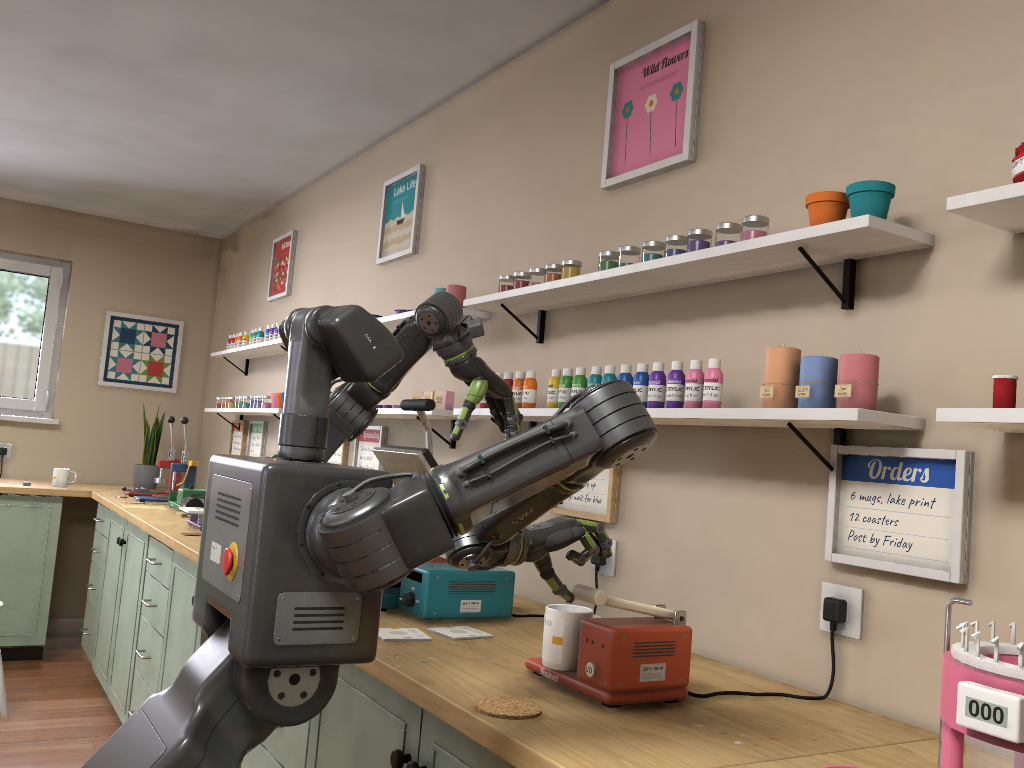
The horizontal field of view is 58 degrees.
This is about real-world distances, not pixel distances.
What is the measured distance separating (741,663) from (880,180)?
0.923m

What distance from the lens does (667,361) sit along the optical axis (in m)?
2.051

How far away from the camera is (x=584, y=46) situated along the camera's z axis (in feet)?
8.161

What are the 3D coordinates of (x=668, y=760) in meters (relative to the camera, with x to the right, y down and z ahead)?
(0.196, 0.473, 1.165)

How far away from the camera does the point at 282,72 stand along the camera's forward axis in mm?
3073

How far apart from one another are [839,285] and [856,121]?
30.0cm

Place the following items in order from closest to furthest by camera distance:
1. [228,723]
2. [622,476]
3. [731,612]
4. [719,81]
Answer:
1. [228,723]
2. [731,612]
3. [719,81]
4. [622,476]

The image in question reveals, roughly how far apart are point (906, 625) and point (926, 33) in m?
0.986

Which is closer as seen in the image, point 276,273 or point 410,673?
point 410,673

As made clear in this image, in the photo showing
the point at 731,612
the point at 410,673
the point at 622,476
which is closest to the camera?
the point at 410,673

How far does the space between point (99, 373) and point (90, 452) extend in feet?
1.519

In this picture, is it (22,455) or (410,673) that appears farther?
(22,455)

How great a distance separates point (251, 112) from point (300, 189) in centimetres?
102.3

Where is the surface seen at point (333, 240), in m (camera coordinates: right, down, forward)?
(-0.777, -0.625, 4.041)

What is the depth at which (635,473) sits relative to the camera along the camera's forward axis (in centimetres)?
210.1

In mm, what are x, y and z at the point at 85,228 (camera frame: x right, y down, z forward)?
(-2491, -908, 5422)

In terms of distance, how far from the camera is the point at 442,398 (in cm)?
269.6

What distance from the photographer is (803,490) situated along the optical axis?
1687 millimetres

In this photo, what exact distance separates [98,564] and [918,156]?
4.208 m

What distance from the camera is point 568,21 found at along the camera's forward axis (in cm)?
254.5

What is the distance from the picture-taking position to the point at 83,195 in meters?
4.995

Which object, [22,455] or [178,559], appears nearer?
[178,559]

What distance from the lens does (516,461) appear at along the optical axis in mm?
1066
